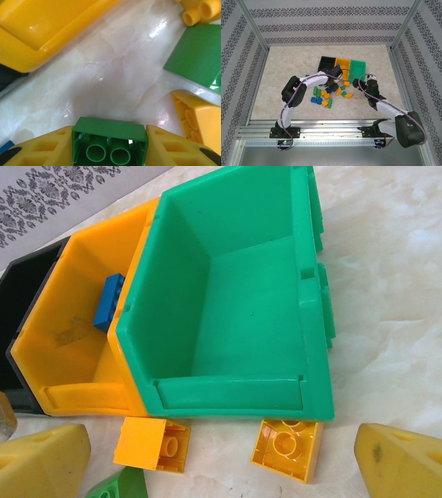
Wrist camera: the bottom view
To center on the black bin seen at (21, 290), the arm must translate left.
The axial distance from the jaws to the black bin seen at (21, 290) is 26.0 cm.
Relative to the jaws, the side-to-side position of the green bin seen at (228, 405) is 0.4 cm to the right.
